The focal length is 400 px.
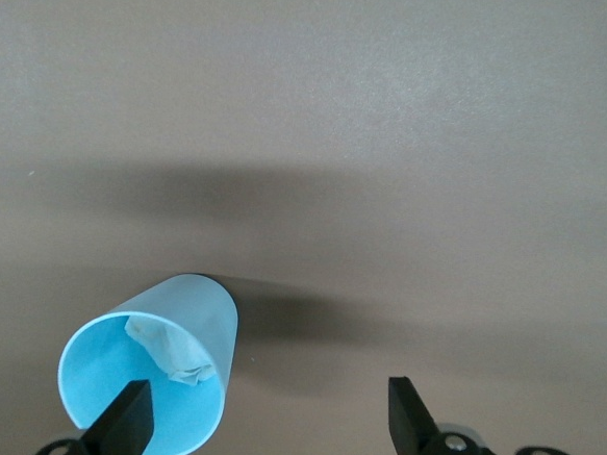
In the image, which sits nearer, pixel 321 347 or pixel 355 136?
pixel 355 136

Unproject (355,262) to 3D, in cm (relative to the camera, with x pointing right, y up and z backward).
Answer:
(3.1, -2.1, -24.3)

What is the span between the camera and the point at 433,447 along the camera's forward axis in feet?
0.336

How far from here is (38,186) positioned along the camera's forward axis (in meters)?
0.241

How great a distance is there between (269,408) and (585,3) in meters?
0.295

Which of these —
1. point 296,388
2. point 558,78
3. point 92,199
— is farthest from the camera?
point 296,388

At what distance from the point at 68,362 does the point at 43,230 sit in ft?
0.325

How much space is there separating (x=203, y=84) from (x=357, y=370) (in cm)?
19.7

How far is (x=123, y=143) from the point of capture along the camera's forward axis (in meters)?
0.233

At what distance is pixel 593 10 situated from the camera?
0.207 metres

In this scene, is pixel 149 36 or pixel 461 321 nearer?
pixel 149 36

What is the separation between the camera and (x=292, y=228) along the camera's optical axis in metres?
0.240

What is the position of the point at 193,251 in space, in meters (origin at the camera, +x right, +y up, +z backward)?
(-0.068, -0.015, -0.245)

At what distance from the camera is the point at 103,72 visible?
224 millimetres

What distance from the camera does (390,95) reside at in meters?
0.220

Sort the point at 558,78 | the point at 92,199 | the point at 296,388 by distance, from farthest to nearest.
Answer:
the point at 296,388 → the point at 92,199 → the point at 558,78

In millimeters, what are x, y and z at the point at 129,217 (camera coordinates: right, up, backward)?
(-105, 6, -242)

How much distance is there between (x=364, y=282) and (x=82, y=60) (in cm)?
20.5

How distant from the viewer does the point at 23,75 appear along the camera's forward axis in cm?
22.6

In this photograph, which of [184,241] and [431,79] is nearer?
[431,79]

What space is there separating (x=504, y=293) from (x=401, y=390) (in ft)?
0.461

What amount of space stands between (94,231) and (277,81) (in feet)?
0.470

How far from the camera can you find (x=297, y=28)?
0.215 meters
